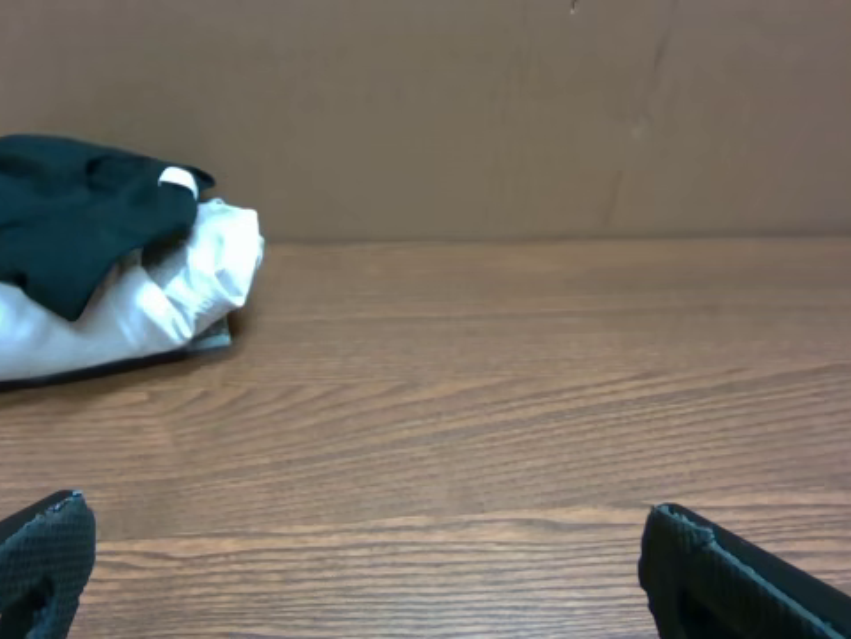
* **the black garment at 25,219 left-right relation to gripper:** left
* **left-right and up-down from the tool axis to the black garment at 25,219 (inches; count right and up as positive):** -9.0, -1.3
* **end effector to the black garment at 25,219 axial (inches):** 11.6
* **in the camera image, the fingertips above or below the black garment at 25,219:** below
